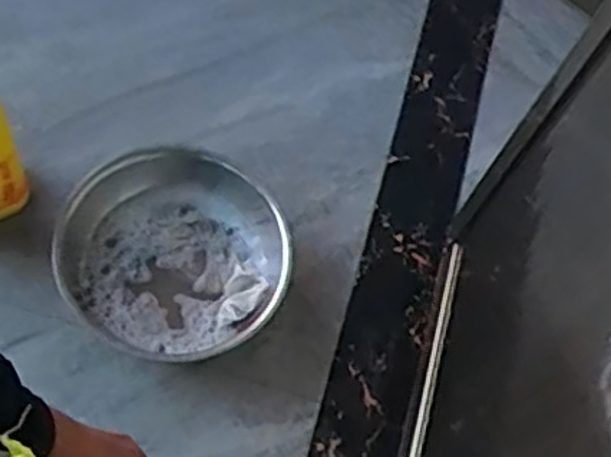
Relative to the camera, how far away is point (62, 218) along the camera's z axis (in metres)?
1.648

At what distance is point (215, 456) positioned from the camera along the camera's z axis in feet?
4.652

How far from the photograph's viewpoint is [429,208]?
177.8cm

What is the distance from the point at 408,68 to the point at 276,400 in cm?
84.8

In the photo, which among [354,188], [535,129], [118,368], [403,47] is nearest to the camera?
[535,129]

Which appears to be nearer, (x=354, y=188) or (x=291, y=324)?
(x=291, y=324)

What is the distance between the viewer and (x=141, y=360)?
144.2cm

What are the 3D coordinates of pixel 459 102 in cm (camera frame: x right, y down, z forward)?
(33.8, -27.7, 186.4)

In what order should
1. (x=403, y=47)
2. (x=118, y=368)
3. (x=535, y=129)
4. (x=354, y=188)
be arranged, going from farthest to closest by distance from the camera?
(x=403, y=47) → (x=354, y=188) → (x=118, y=368) → (x=535, y=129)

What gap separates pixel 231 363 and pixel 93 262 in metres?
0.327

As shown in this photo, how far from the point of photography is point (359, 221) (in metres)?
1.751

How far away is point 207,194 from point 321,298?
30.1cm

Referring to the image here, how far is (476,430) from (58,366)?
74.8 centimetres

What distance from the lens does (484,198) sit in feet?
4.830

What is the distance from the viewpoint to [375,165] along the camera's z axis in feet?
5.813

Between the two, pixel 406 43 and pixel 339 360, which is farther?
pixel 406 43

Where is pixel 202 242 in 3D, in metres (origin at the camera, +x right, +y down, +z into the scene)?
(-0.191, 0.027, 1.562)

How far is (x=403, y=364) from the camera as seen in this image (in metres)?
1.540

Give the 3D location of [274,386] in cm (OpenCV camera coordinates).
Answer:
(-5.5, 28.1, 149.1)

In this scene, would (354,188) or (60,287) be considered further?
(354,188)

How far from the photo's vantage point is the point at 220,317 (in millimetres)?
1532

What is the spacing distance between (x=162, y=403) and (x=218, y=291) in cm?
23.2

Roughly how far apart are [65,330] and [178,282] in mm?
221
